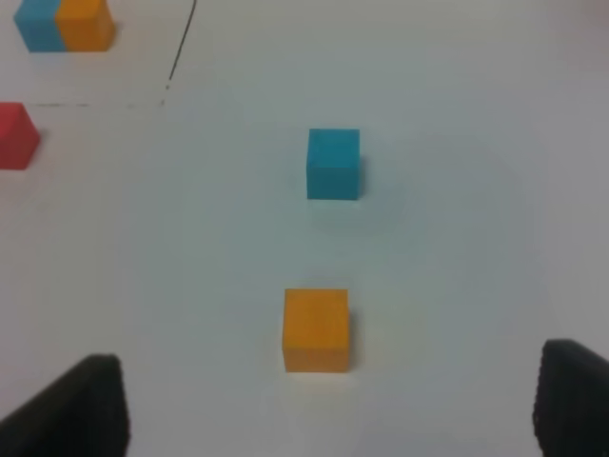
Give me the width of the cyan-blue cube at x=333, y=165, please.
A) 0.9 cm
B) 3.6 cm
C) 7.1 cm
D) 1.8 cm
B
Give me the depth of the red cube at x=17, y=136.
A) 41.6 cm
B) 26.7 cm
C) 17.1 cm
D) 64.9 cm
A
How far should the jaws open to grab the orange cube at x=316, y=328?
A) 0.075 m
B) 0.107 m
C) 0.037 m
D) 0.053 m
C
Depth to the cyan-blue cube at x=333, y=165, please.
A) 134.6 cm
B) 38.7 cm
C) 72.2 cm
B
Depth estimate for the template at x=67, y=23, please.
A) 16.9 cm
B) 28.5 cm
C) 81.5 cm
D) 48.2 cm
D
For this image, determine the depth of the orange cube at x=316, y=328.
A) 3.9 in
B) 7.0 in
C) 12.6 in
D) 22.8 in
C
